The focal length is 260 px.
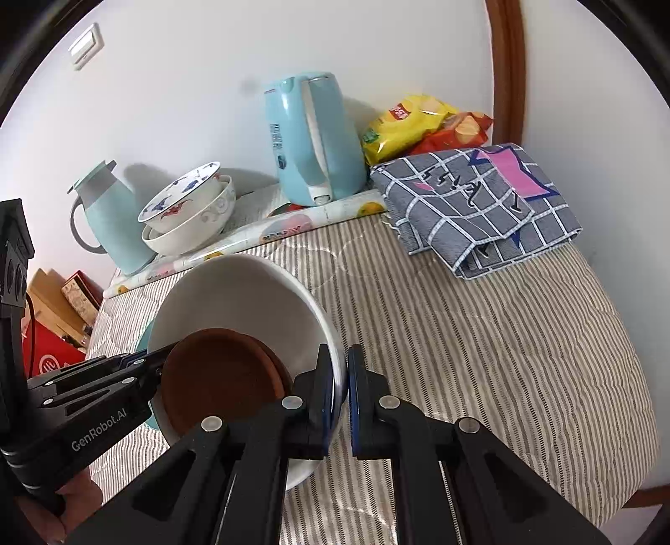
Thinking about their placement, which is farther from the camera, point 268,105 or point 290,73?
point 290,73

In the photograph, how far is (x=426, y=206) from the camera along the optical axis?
259 mm

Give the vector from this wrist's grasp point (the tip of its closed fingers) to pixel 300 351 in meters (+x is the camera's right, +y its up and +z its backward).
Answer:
(-0.022, 0.002, -0.005)

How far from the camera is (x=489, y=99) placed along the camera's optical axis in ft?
1.27

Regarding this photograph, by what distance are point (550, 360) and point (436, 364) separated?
0.13m

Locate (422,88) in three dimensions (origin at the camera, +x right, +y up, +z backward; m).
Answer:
(0.162, 0.389, -0.378)

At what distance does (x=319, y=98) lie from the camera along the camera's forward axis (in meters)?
0.28

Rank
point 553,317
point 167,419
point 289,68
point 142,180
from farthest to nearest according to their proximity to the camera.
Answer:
point 142,180
point 289,68
point 553,317
point 167,419

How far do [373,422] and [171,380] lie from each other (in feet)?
0.33

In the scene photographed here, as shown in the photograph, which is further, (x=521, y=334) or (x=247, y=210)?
(x=247, y=210)

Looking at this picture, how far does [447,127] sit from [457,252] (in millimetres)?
241

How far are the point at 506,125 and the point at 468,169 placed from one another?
0.31 metres

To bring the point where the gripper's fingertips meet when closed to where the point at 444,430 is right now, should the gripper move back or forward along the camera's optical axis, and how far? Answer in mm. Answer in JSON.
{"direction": "back", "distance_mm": 63}

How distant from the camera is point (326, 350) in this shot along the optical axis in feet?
0.35

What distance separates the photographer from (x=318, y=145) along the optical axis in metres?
0.29

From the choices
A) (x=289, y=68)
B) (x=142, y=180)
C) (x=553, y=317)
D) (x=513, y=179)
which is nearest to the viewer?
(x=553, y=317)

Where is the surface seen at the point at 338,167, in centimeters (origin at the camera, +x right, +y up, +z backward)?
(-0.2, 17.1, -34.5)

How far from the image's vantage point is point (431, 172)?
0.30 metres

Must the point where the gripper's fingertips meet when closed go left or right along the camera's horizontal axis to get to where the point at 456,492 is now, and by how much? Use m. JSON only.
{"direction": "right", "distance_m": 0.030}

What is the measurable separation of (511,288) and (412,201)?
152mm

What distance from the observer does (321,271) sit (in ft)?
1.04

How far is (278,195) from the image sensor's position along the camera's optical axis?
0.46m

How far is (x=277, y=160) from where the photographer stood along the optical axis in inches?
13.78

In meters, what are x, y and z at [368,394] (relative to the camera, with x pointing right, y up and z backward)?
(0.010, -0.037, -0.082)

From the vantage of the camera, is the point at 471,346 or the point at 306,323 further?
the point at 471,346

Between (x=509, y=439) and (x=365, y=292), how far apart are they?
8.50 inches

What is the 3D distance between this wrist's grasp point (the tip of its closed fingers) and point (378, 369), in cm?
11.7
